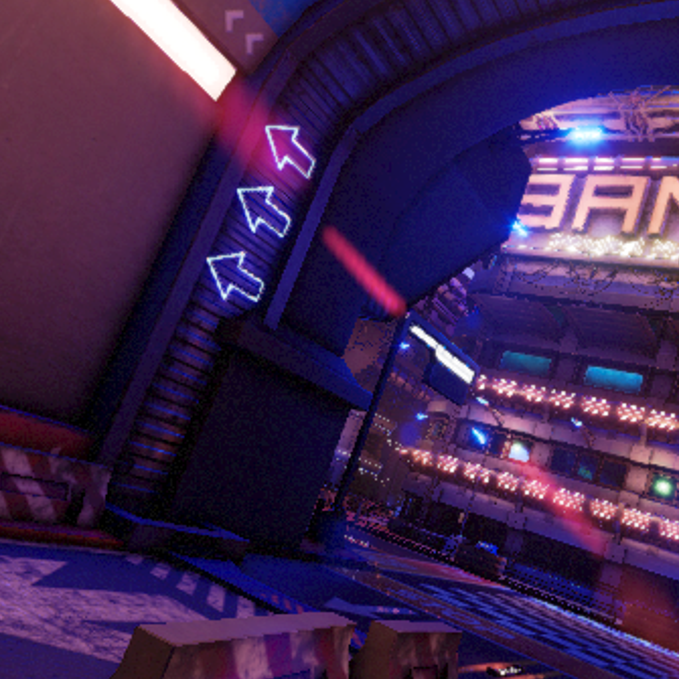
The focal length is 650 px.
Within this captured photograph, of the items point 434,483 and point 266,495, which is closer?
point 266,495

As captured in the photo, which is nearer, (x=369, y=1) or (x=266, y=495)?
(x=369, y=1)

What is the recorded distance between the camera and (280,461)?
46.2 feet

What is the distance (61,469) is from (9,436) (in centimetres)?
107

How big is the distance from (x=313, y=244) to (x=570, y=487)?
21.4 metres

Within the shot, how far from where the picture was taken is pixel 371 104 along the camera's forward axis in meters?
14.0

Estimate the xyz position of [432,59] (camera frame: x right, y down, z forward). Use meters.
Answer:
(2.00, -5.70, 13.42)

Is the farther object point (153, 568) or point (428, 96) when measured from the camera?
point (428, 96)

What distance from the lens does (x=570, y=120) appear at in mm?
34194

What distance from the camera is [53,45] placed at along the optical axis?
10.6 meters

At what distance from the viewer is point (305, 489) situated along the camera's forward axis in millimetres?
14761

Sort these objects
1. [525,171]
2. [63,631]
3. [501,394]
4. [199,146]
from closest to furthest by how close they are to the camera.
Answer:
[63,631] < [199,146] < [525,171] < [501,394]

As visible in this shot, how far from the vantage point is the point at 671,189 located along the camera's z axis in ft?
101

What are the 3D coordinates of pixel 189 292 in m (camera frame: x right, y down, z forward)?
(-2.51, -0.79, 12.04)

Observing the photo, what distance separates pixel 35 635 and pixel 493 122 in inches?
542

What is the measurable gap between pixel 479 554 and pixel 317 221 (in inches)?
742

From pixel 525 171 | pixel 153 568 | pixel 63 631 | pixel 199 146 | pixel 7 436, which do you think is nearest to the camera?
pixel 63 631

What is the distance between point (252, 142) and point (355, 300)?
4648 millimetres

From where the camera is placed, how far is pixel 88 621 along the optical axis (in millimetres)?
6468

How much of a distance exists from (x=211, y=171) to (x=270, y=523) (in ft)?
23.7

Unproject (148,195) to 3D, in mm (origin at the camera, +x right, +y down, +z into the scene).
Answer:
(-3172, -2461, 12093)

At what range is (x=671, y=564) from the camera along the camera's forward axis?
25918 millimetres

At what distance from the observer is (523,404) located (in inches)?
1291
